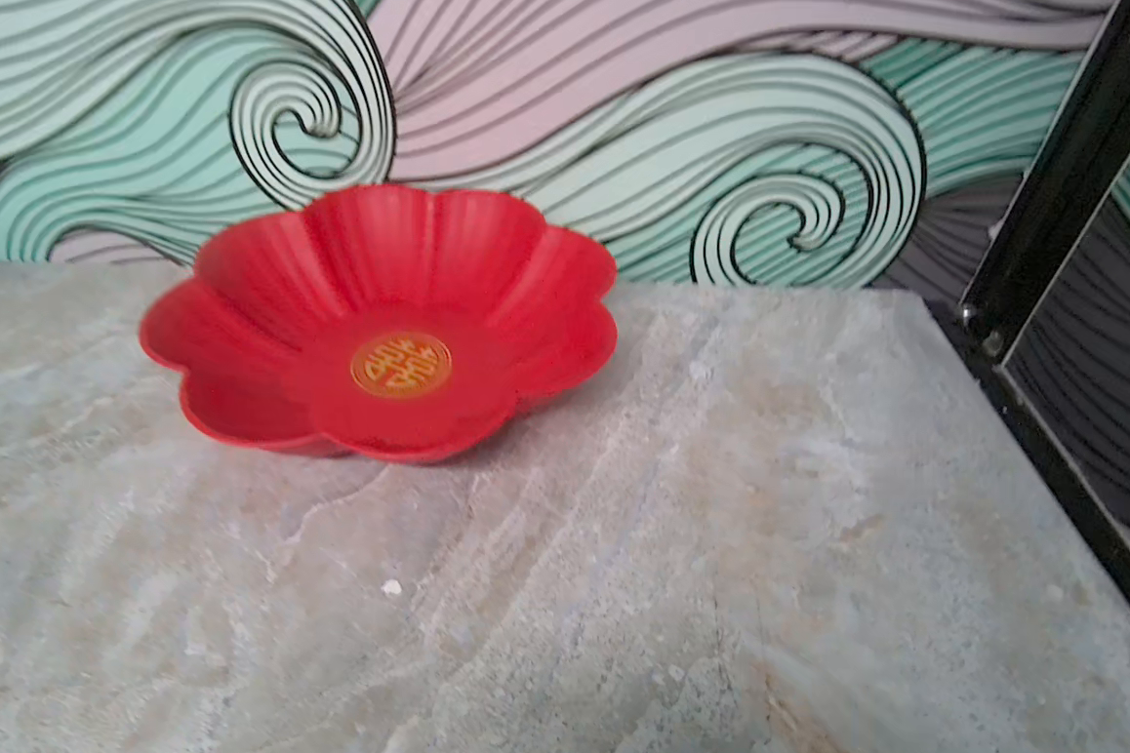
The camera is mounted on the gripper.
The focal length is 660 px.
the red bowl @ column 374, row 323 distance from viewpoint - 17.0 inches
